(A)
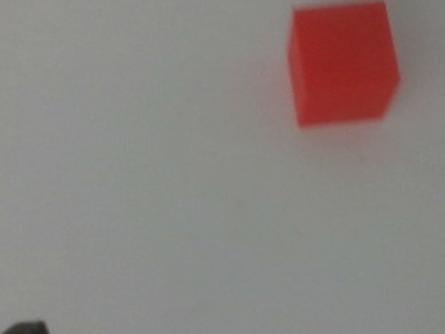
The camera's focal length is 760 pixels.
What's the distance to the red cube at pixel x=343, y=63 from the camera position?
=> 38.2 cm
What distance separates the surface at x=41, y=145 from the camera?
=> 43.0 cm
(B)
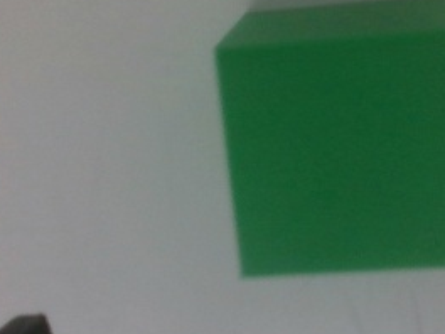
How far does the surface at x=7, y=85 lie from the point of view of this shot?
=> 20.0 cm
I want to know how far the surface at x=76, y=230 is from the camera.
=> 21.0 cm
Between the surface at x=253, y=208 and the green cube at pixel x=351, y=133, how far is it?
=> 2.4 cm
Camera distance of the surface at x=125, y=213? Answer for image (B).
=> 20.7 cm
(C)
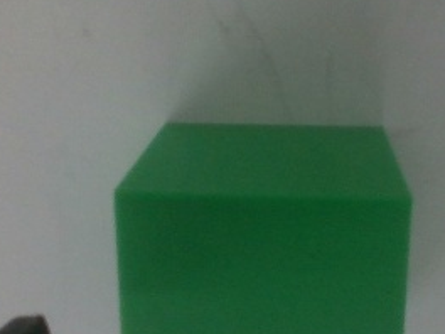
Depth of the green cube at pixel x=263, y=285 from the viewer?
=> 12.5 cm
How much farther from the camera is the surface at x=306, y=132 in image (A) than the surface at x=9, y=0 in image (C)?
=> 26.5 cm
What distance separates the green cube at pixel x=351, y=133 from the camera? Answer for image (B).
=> 14.2 cm
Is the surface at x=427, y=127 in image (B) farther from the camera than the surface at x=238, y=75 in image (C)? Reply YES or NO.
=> NO
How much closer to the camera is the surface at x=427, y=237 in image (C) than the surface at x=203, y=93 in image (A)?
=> 27.0 cm
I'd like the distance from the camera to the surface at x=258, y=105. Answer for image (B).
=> 14.3 cm
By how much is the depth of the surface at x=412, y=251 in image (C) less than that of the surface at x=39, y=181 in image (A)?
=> 25.3 cm
